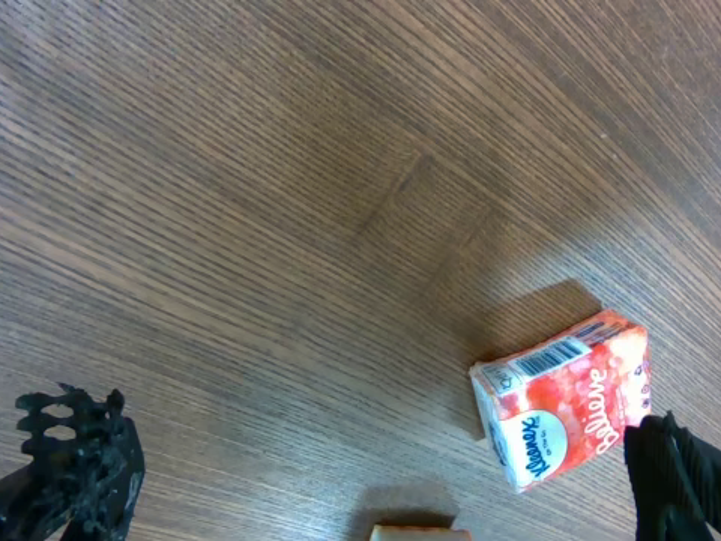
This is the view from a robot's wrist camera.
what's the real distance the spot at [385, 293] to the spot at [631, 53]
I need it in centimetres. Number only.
13.0
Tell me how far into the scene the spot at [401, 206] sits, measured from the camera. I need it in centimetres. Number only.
17.7
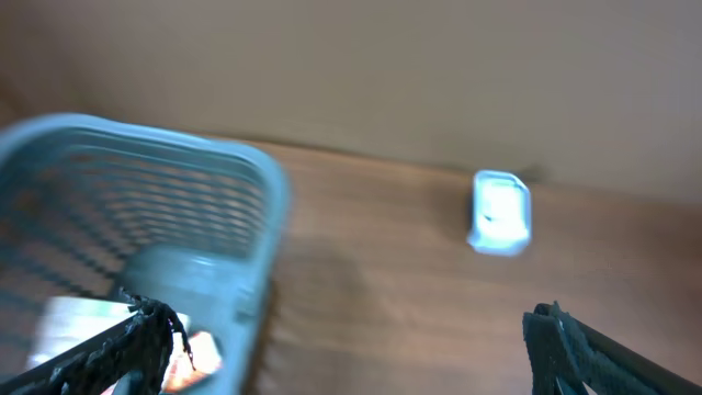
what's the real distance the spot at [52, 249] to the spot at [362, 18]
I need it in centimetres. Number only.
49.3
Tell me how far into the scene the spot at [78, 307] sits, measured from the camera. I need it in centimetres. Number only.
44.9
